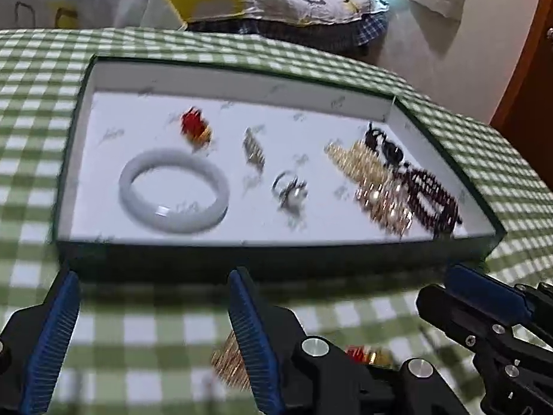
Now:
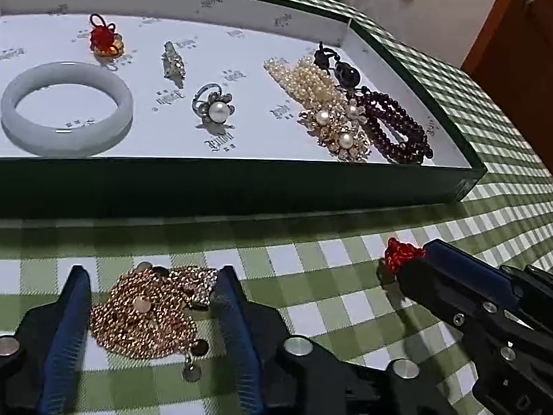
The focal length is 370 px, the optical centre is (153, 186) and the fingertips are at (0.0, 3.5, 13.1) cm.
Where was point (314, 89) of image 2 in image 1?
[366, 171]
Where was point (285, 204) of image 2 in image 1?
[347, 270]
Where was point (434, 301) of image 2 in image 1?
[450, 325]
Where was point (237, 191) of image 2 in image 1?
[313, 262]
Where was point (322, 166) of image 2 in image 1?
[375, 244]
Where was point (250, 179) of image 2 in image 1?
[322, 254]
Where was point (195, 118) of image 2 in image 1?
[275, 201]
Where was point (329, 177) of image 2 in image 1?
[380, 249]
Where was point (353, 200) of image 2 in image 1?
[397, 265]
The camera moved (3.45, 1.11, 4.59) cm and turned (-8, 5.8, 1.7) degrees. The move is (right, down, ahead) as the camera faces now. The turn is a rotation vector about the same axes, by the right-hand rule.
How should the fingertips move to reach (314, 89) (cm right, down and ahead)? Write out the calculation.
Match in image 1: (366, 171)
Lens distortion: too large to triangulate
Estimated depth ≈ 23.0 cm
Right of the camera ≈ 11.0 cm
Down from the camera ≈ -6.6 cm
From the fingertips = (right, down, depth) − fingertips = (11.0, -6.6, 23.0) − (0.0, 3.5, 13.1) = (11.0, -10.1, 9.9) cm
Is that point where the fingertips would close? no
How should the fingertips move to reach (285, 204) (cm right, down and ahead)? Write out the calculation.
Match in image 1: (347, 270)
Lens distortion: too large to triangulate
Estimated depth ≈ 16.2 cm
Right of the camera ≈ 6.0 cm
Down from the camera ≈ 0.9 cm
From the fingertips = (right, down, depth) − fingertips = (6.0, 0.9, 16.2) − (0.0, 3.5, 13.1) = (6.0, -2.6, 3.1) cm
Is that point where the fingertips would close? no
